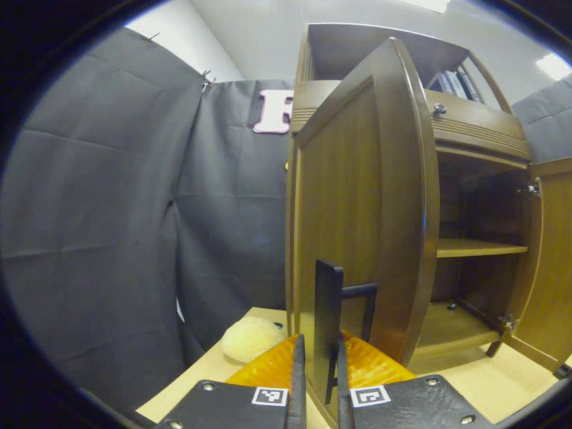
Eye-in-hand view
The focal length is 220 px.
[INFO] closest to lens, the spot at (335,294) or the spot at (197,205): The spot at (335,294)
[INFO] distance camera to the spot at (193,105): 1.091m
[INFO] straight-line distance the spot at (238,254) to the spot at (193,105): 1.051m
